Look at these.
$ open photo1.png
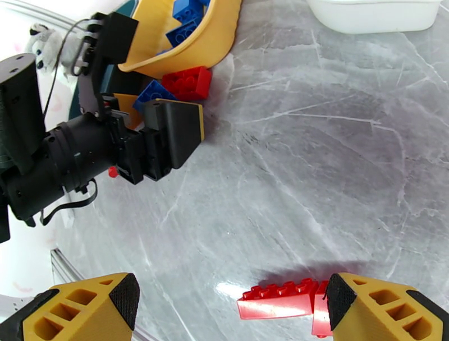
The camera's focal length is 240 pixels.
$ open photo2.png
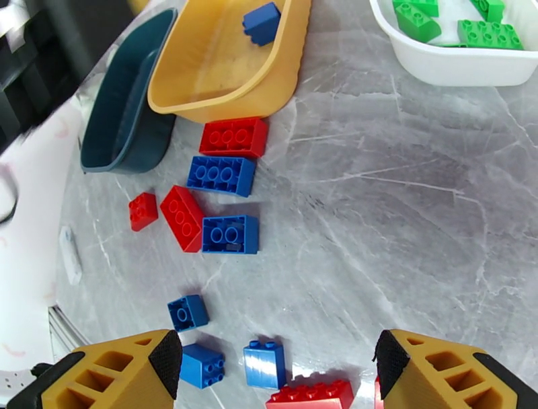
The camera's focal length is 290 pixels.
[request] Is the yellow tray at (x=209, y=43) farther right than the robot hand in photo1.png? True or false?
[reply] false
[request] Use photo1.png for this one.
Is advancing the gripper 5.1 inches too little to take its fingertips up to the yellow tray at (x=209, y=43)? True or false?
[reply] true
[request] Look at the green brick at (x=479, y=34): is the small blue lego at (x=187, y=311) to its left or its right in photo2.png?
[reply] left
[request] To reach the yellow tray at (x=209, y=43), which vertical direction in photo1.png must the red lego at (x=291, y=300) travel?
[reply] up
